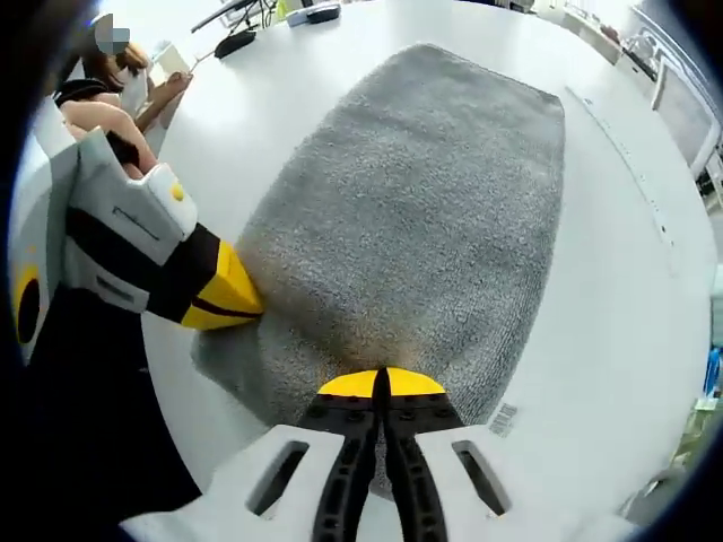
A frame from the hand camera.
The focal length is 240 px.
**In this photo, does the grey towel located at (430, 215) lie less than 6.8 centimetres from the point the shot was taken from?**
No.

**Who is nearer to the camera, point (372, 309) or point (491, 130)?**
Point (372, 309) is closer to the camera.

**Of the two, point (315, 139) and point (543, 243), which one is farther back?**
Point (315, 139) lies farther out.

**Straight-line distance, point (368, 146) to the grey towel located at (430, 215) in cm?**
I'd say 6.5 centimetres.

